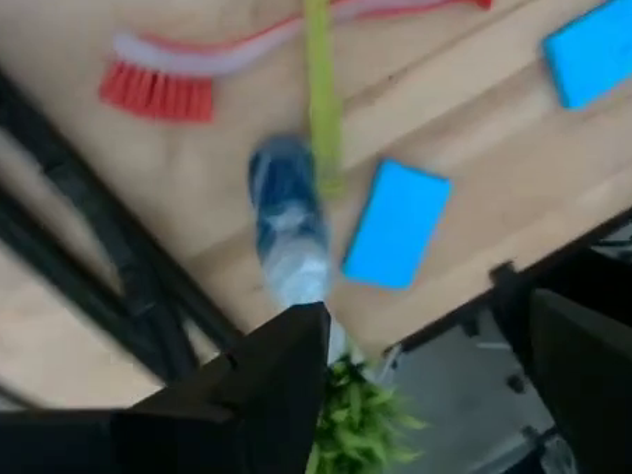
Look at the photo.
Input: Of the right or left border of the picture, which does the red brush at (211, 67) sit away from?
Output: right
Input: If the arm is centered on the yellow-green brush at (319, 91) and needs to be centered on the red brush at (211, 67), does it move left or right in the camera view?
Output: left
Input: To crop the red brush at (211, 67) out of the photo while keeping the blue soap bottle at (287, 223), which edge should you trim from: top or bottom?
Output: top
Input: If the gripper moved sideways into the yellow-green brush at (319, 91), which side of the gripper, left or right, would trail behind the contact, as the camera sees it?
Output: right
